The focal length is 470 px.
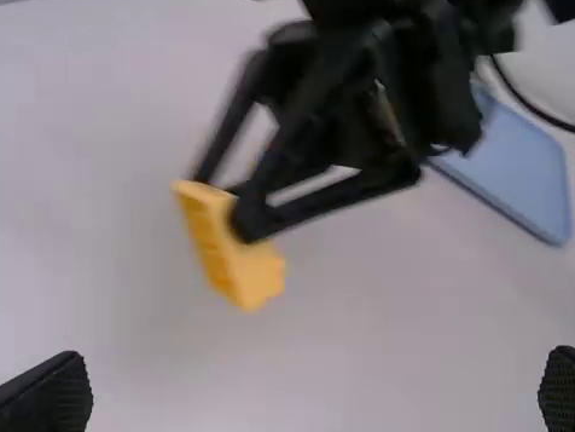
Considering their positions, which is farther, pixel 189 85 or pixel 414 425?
pixel 189 85

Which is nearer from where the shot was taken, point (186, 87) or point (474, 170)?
point (186, 87)

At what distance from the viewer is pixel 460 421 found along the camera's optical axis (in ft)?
0.99

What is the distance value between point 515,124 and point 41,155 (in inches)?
23.96

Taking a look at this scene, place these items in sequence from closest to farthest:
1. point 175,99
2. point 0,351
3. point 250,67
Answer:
point 250,67, point 0,351, point 175,99

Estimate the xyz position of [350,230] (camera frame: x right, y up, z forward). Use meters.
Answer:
(0.052, -0.012, 0.386)

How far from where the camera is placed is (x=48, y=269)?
26.5cm

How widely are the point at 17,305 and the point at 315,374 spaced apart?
166 mm

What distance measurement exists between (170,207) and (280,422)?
157mm

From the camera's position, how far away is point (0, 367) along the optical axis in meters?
0.22

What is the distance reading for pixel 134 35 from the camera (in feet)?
1.49

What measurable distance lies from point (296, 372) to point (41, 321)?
140 millimetres

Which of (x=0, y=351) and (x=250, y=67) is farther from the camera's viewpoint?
(x=0, y=351)

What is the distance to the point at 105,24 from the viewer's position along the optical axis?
0.45 meters

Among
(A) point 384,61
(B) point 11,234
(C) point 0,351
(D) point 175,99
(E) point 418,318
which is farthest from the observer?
(D) point 175,99

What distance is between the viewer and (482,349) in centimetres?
35.4

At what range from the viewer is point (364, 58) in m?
0.16

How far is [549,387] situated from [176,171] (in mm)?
303

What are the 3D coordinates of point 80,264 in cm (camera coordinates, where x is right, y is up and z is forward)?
(-11.7, -2.7, 27.4)

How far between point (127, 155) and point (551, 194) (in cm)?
48.8

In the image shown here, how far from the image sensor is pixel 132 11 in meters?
0.48

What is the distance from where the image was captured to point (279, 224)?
164 mm

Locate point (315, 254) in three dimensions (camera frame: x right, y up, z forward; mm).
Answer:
(21, -28, 351)
